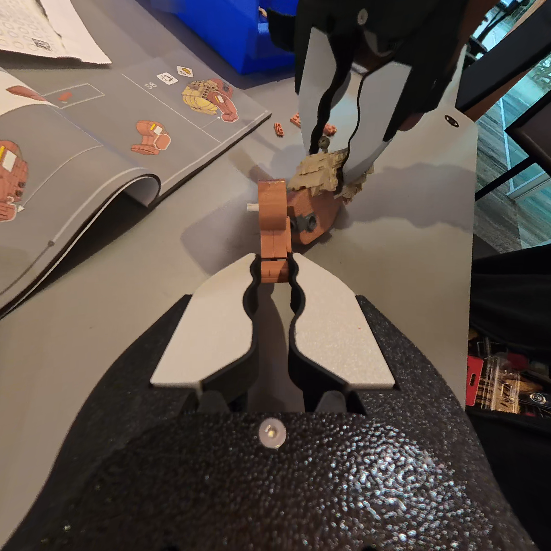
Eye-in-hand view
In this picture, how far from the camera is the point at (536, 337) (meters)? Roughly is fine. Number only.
0.20

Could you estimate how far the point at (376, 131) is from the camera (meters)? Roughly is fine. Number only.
0.16

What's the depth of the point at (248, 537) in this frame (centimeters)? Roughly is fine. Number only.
4

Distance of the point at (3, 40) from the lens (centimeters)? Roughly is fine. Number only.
18

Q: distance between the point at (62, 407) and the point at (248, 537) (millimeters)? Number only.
133

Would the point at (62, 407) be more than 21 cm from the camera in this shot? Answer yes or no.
no

